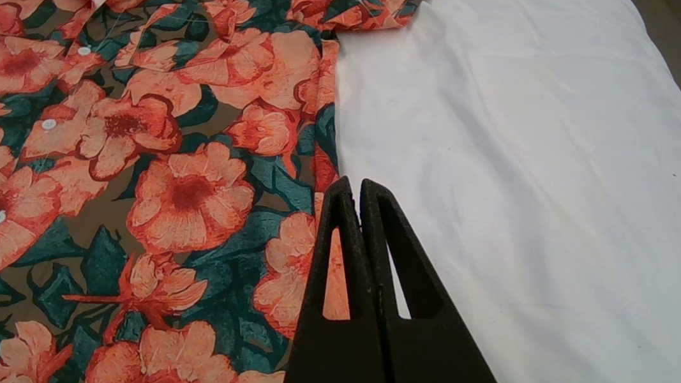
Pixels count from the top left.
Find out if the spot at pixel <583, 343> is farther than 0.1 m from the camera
yes

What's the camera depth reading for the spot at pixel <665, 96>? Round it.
approximately 0.38 m

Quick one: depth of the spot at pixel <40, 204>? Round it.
approximately 0.32 m

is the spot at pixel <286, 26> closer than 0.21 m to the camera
no

